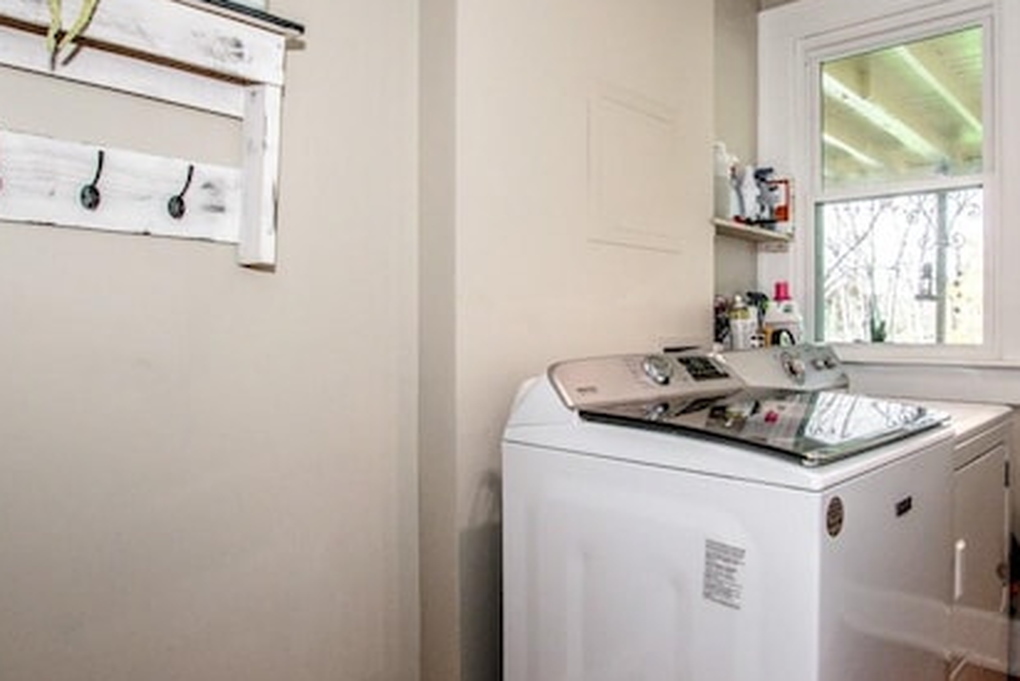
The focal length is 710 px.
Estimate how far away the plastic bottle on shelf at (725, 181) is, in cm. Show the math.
Opposite edges: (725, 144), (727, 220)
True span ≈ 26.6 cm
Span in the image = √((727 − 725)² + (220 − 144)²) = 76 px
Distance from the camera = focal length × true span ÷ span in the image = 710 × 26.6 ÷ 76 = 248.5 cm
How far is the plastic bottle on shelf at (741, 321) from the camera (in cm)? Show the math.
Opposite edges: (744, 293), (743, 350)
True span ≈ 19.2 cm
Span in the image = √((744 − 743)² + (350 − 293)²) = 57 px
Distance from the camera = focal length × true span ÷ span in the image = 710 × 19.2 ÷ 57 = 239.2 cm
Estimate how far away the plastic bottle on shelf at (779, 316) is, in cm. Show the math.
Opposite edges: (782, 279), (782, 346)
True span ≈ 23.9 cm
Span in the image = 346 − 279 = 67 px
Distance from the camera = focal length × true span ÷ span in the image = 710 × 23.9 ÷ 67 = 253.3 cm
